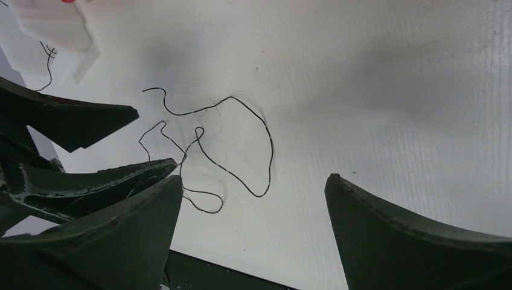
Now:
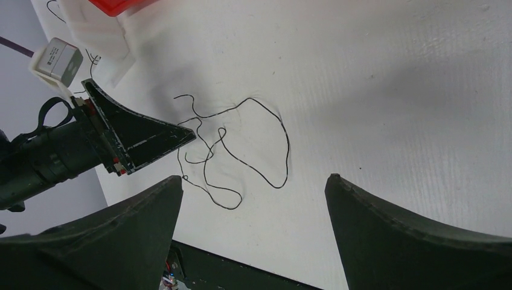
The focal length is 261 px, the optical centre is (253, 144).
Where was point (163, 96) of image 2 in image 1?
[134, 93]
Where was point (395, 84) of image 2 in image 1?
[393, 83]
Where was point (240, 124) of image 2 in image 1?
[220, 124]
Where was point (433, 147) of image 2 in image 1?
[433, 150]
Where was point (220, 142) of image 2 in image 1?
[197, 143]
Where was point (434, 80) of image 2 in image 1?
[436, 78]
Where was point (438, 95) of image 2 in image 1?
[440, 94]
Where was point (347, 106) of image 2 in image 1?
[339, 105]
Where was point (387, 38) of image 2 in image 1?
[384, 31]
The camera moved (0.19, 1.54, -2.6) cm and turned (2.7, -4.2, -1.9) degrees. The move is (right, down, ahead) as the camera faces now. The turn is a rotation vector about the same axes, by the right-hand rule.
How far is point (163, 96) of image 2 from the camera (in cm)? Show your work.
Match in image 1: (134, 93)
Lens distortion: small
Corrected for the turn = (134, 93) rotated by (-2.7, 4.2, 1.9) degrees = (159, 104)
Parallax in y = 104 - 96 = 8 px, too small to triangulate
Depth by eye ~ 41.4 cm
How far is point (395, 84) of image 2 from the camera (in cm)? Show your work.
Match in image 1: (393, 83)
Lens distortion: small
Corrected for the turn = (393, 83) rotated by (-2.7, 4.2, 1.9) degrees = (419, 99)
Parallax in x = 419 - 395 = 24 px
Pixels from centre = 419 - 253 = 166 px
Depth = (focal length * move right - pixels from centre * move ahead) / parallax = (261 * 0.19 - 166 * (-2.6)) / 24 = (49.59 - (-431.6)) / 24 = 481.19 / 24 = 20.0 cm
